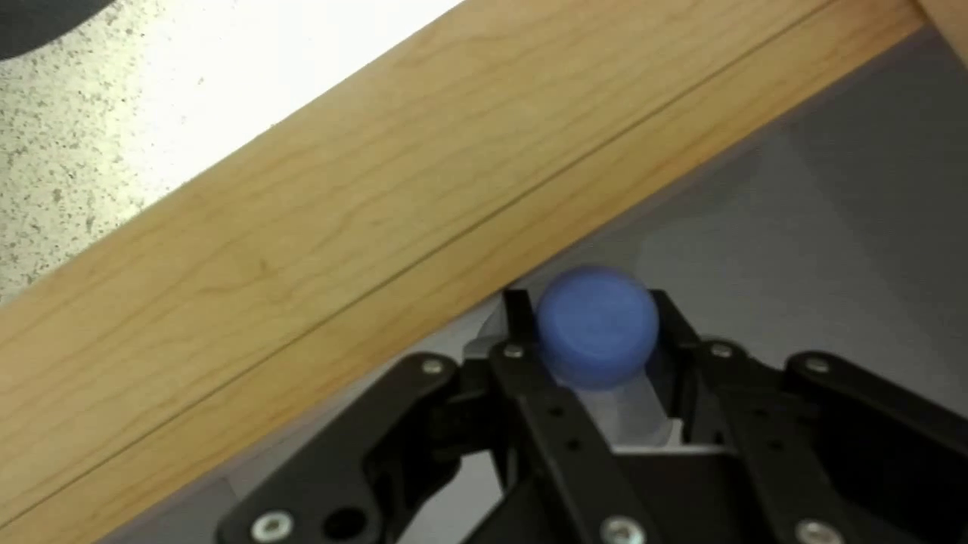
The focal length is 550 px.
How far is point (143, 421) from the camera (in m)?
0.142
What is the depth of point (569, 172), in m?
0.133
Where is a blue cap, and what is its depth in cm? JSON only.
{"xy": [596, 307], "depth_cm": 14.6}
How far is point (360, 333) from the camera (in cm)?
13.8
